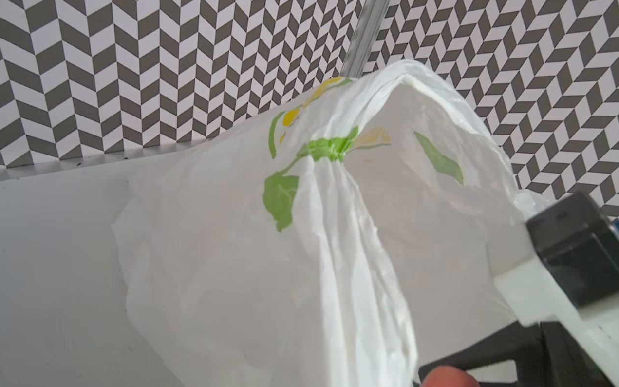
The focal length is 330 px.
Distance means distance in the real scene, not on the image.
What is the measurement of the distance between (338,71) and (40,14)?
1.507 feet

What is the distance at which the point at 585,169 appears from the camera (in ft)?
1.52

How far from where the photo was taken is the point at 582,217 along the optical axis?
120 millimetres

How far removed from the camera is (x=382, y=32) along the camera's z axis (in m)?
0.64

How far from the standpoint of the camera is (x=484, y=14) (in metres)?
0.52

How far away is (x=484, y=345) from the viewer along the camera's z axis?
7.09 inches

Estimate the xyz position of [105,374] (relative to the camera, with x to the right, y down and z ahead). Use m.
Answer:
(-0.174, 0.147, 0.281)

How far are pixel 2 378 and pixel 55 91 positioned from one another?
10.75 inches

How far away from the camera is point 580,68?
44.7cm

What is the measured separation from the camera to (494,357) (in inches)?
6.84

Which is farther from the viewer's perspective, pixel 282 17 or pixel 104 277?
pixel 282 17

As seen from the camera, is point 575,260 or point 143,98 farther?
point 143,98

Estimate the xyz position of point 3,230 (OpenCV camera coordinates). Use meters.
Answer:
(-0.299, 0.037, 0.347)

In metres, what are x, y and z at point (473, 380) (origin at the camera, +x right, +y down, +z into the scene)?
(0.093, 0.099, 0.168)

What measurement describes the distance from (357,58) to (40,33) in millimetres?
480

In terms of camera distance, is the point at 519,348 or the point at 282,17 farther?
the point at 282,17

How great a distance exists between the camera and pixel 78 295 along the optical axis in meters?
0.32

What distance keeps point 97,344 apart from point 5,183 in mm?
212

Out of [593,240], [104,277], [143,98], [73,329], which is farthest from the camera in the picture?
[143,98]

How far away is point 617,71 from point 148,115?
634 mm

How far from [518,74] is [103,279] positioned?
0.61 m

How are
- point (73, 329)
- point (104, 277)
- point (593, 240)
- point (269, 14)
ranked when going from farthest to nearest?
1. point (269, 14)
2. point (104, 277)
3. point (73, 329)
4. point (593, 240)

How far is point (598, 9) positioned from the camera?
0.42m
